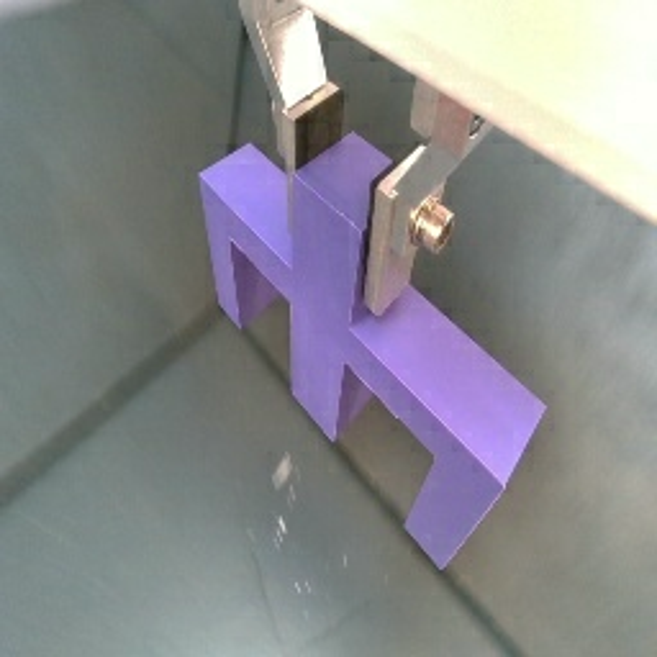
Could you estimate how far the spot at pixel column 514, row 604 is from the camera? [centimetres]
About 22.2 cm

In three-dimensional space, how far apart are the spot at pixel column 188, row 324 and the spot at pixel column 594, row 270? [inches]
About 11.1 in

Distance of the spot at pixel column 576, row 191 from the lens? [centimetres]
About 22.1 cm

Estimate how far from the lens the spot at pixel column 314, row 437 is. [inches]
About 11.5 in

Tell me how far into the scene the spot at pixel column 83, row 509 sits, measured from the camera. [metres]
About 0.263 m

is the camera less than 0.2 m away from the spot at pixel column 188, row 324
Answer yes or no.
No

